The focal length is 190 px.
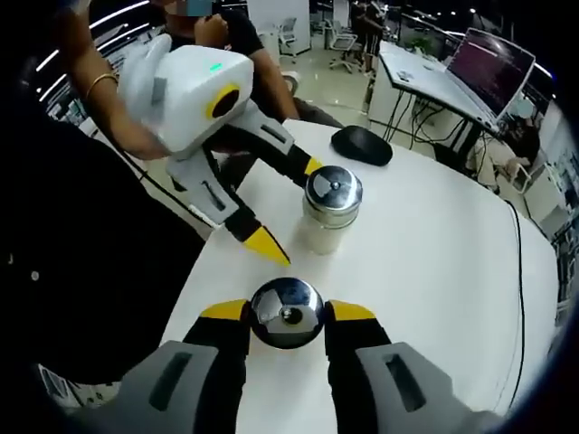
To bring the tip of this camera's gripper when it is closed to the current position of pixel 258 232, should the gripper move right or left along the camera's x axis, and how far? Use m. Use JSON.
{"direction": "left", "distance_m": 0.035}

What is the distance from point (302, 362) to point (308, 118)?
2.309 feet

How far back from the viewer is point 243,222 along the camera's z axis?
14.6cm

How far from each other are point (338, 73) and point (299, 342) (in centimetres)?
348.5

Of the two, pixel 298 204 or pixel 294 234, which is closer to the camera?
pixel 294 234

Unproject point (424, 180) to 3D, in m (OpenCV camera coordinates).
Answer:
(0.228, -0.059, 0.252)

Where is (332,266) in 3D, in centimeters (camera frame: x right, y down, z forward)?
(4.9, 5.4, 19.6)

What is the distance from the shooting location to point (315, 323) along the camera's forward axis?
0.307 feet

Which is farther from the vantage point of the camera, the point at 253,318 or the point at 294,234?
the point at 294,234

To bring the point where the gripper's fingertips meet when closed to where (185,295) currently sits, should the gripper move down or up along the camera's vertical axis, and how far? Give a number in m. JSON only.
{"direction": "down", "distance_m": 0.036}

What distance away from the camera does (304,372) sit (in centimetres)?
13.9

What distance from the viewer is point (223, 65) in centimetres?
7.4

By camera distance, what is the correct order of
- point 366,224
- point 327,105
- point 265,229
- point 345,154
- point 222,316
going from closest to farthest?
point 222,316, point 265,229, point 366,224, point 345,154, point 327,105

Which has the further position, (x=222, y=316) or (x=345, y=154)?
(x=345, y=154)

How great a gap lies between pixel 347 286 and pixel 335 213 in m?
0.10

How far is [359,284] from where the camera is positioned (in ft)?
0.60

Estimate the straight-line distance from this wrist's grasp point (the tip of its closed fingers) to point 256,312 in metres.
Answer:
0.04

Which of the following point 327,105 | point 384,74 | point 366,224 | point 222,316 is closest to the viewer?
point 222,316

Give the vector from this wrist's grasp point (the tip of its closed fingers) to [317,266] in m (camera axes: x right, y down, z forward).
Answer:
(0.021, -0.002, 0.069)

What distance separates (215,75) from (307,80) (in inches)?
115.22

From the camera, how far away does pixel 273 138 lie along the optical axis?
162mm

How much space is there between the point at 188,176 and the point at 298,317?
121 millimetres

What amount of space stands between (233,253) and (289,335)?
0.443 ft

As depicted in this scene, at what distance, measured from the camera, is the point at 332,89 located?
203.9 centimetres

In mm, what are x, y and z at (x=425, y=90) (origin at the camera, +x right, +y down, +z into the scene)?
(247, -224, 215)

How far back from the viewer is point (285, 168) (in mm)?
174

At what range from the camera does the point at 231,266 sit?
0.20m
